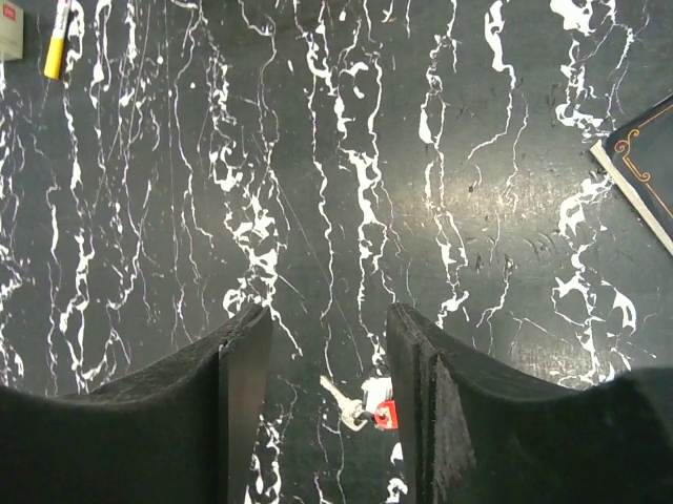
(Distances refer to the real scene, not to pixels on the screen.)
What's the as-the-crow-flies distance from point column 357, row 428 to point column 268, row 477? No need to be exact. 10 cm
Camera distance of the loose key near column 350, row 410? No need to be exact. 34 cm
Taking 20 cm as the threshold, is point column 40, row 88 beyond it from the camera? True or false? true
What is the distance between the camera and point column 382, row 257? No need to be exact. 34 cm
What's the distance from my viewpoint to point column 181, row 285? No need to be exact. 40 cm
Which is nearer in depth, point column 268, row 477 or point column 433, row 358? point column 433, row 358
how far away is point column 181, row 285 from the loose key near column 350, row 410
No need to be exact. 20 cm
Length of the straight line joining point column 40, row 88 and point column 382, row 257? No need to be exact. 43 cm
